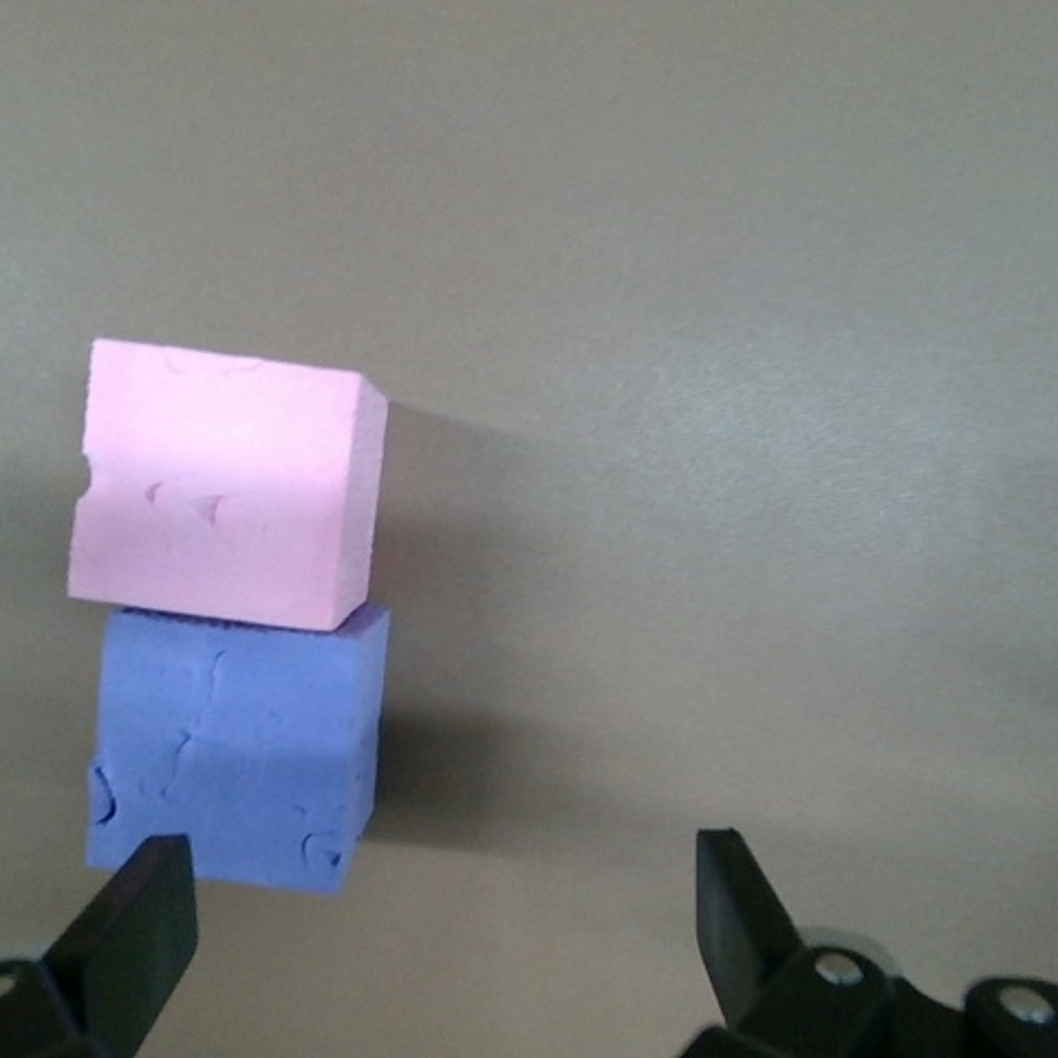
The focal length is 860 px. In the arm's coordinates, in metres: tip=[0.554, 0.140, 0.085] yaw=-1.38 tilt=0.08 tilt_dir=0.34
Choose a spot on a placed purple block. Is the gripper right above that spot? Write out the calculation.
Placed purple block: pixel (236, 728)
Spot straight below the gripper: (467, 721)
Offset right in the image ≈ -0.051 m
Offset up in the image ≈ 0.014 m
Image right, in the arm's axes = (cos(yaw), sin(yaw)) = (cos(-1.38), sin(-1.38)) = (0.190, -0.982)
Image up, in the arm's axes = (-sin(yaw), cos(yaw)) = (0.982, 0.190)
Move = offset right * image right + offset up * image up = -0.051 * (0.190, -0.982) + 0.014 * (0.982, 0.190) = (0.004, 0.053) m
Target = tip + move = (0.554, 0.140) + (0.004, 0.053) = (0.558, 0.193) m
Distance to move = sqrt(0.004^2 + 0.053^2) = 0.053 m
Lined up (within 0.02 m)? 0.053 >= 0.02, so no
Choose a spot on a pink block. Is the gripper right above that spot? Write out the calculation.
Pink block: pixel (225, 508)
Spot straight below the gripper: (467, 721)
Offset right in the image ≈ -0.052 m
Offset up in the image ≈ 0.065 m
Image right, in the arm's axes = (cos(yaw), sin(yaw)) = (cos(-1.38), sin(-1.38)) = (0.190, -0.982)
Image up, in the arm's axes = (-sin(yaw), cos(yaw)) = (0.982, 0.190)
Move = offset right * image right + offset up * image up = -0.052 * (0.190, -0.982) + 0.065 * (0.982, 0.190) = (0.054, 0.063) m
Target = tip + move = (0.554, 0.140) + (0.054, 0.063) = (0.608, 0.203) m
Distance to move = sqrt(0.054^2 + 0.063^2) = 0.083 m
Lined up (within 0.02 m)? 0.083 >= 0.02, so no
